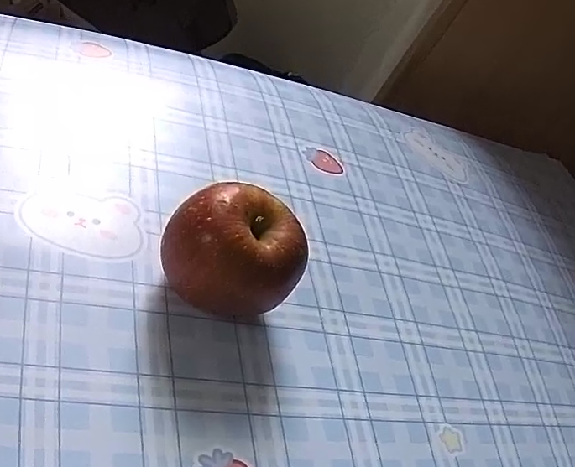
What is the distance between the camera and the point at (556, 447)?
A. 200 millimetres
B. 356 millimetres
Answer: B. 356 millimetres
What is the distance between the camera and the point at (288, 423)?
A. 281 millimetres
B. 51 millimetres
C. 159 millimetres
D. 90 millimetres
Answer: A. 281 millimetres
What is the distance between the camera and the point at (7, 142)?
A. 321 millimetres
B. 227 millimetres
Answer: A. 321 millimetres
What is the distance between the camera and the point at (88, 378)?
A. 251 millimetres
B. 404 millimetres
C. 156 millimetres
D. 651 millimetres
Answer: A. 251 millimetres
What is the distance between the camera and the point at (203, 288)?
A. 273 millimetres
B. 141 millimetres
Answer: A. 273 millimetres
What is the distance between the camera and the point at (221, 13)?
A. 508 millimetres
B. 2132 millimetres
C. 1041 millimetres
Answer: C. 1041 millimetres
